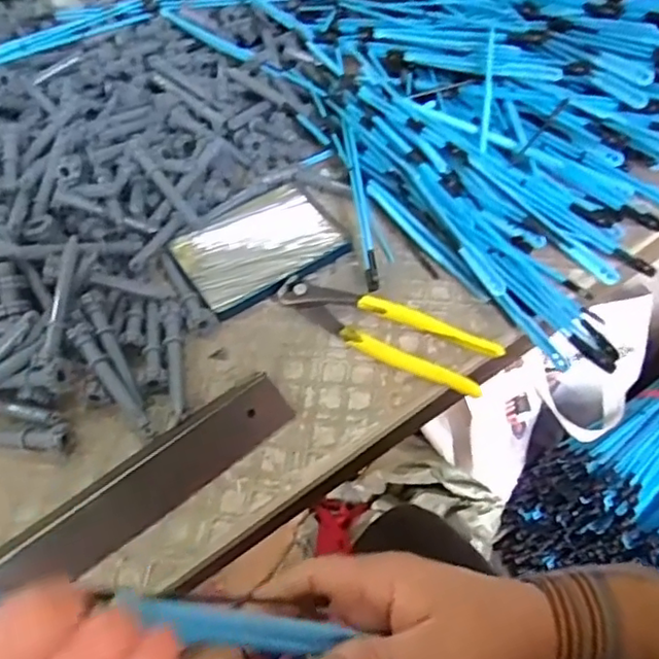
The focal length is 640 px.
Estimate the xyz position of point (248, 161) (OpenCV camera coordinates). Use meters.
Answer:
(-0.074, -0.154, 0.583)

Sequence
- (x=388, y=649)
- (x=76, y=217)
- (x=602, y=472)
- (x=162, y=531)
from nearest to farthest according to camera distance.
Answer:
(x=388, y=649) → (x=162, y=531) → (x=76, y=217) → (x=602, y=472)

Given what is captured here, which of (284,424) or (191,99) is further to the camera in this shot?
(191,99)

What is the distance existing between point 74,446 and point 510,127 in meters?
0.427

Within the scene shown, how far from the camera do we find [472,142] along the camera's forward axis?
1.691ft

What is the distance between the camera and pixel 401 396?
1.426 feet

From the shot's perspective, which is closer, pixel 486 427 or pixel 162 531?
pixel 162 531

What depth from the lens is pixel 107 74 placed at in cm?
60.5

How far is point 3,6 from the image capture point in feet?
2.413

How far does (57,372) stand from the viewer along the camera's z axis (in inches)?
16.65

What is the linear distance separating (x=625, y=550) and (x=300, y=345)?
536 millimetres

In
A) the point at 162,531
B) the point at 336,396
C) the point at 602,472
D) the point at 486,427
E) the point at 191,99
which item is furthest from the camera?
the point at 486,427

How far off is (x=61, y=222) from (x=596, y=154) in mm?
443

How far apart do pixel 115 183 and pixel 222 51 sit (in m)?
0.192

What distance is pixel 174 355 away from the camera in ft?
1.492

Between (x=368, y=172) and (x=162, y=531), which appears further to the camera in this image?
(x=368, y=172)

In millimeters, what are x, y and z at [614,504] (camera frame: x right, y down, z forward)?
(333, 204, 744)

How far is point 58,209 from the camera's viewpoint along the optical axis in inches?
19.95

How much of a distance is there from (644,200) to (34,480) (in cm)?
50.3

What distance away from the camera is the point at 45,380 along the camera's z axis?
421 millimetres

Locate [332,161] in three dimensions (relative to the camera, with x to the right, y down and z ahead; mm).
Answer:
(2, -151, 571)

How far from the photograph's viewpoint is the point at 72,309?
0.451m
